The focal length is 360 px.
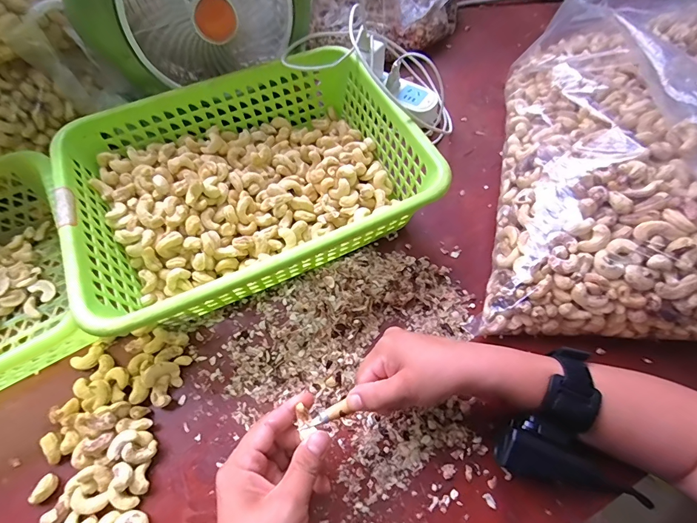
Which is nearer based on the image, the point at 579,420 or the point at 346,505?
the point at 579,420

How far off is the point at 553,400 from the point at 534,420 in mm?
30

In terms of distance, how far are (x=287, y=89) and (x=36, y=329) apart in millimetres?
388

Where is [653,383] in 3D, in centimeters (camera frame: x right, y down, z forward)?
(23.9, 9.6, 28.5)

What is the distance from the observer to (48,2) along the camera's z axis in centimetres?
37.5

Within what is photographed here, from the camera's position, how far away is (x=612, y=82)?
40.8 cm

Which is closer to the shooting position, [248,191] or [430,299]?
[430,299]

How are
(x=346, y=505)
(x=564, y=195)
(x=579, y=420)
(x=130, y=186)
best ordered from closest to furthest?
(x=579, y=420)
(x=346, y=505)
(x=564, y=195)
(x=130, y=186)

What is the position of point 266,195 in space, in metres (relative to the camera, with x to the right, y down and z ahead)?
(-0.094, -0.076, 0.418)

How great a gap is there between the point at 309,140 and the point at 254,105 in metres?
0.080

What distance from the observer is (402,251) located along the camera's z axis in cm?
41.4

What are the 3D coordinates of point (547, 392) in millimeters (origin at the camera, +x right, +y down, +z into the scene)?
(150, 99, 274)

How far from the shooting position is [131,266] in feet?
1.243

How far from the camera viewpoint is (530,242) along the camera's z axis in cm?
34.4

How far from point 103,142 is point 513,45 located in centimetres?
63.5

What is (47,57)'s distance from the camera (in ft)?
1.289

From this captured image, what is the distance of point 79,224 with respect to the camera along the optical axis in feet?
1.100

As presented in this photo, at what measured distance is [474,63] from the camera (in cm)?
59.4

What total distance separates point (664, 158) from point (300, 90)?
0.398 meters

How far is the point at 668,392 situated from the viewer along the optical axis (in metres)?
0.279

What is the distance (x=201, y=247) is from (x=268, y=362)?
135 millimetres

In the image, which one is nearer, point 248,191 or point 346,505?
point 346,505

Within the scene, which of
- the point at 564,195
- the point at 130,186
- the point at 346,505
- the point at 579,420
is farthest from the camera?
the point at 130,186
